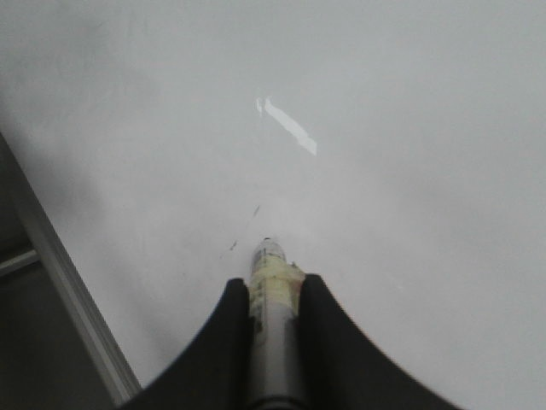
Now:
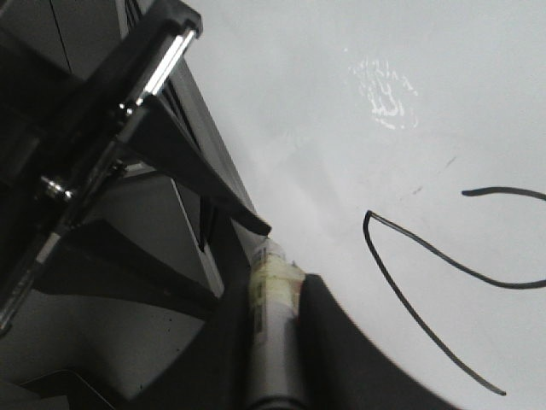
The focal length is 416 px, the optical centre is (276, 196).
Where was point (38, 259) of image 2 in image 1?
moved
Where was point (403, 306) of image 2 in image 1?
hidden
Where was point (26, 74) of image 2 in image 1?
moved
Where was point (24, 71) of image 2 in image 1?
moved
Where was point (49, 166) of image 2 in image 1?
moved
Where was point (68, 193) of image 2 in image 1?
moved
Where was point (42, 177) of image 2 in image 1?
moved
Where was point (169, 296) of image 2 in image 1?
moved
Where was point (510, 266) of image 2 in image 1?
hidden
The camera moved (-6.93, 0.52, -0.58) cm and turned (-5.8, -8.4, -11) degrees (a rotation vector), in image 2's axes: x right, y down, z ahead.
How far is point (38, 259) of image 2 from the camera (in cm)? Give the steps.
Same point in image 1: it moved, so can't triangulate
Depth by eye ≈ 15.4 cm
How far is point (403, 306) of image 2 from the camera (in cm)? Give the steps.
Same point in image 1: hidden, so can't triangulate
Depth by eye ≈ 22.3 cm
